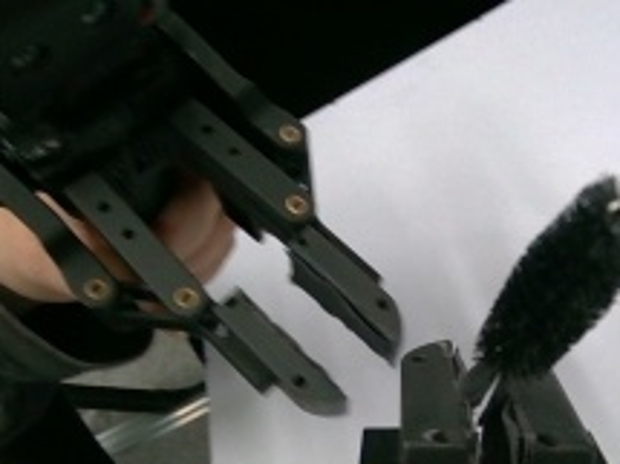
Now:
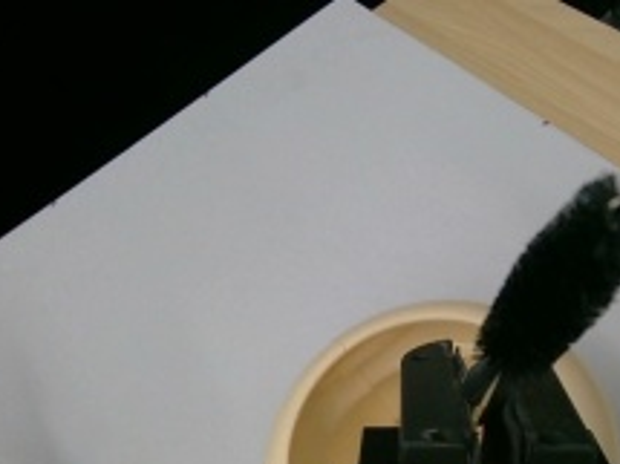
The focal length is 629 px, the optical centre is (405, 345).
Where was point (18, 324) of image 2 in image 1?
[446, 95]
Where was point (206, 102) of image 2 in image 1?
out of view
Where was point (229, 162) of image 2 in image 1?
out of view
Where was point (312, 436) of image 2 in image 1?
out of view
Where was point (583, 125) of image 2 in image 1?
out of view
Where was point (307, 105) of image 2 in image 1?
out of view
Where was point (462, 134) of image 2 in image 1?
out of view
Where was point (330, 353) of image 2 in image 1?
out of view
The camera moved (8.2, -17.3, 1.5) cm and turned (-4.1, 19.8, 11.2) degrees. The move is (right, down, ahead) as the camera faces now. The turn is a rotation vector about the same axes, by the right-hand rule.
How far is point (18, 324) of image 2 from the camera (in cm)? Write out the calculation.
Match in image 1: (446, 95)
Lens distortion: small
With the camera's turn undone = (446, 95) rotated by (4.1, -19.8, -11.2) degrees = (163, 45)
Shift in y = 45 − 324 = -279 px
Pixels from centre = 45 − 345 = -300 px
Depth = (focal length × move down − pixels from centre × move ahead) ÷ shift = (629 × (-17.3) − (-300) × 1.5) ÷ (-279) = (-10881.7 − (-450)) ÷ (-279) = -10431.7 ÷ (-279) = 37.4 cm
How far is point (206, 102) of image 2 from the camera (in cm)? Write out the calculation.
Match in image 1: out of view, so can't triangulate
Depth by eye ≈ 43.2 cm
